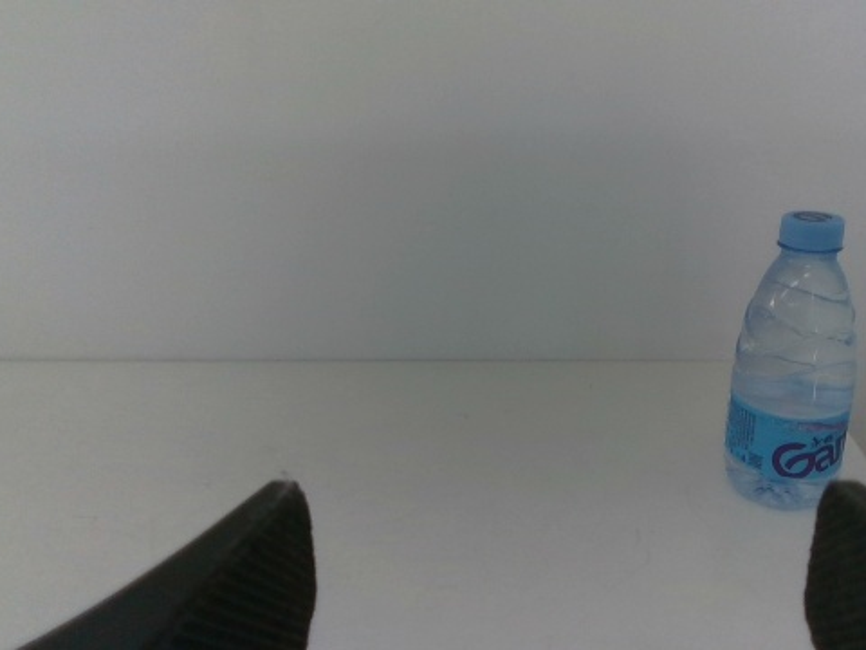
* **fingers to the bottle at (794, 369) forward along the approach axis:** 30 centimeters
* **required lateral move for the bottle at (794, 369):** right
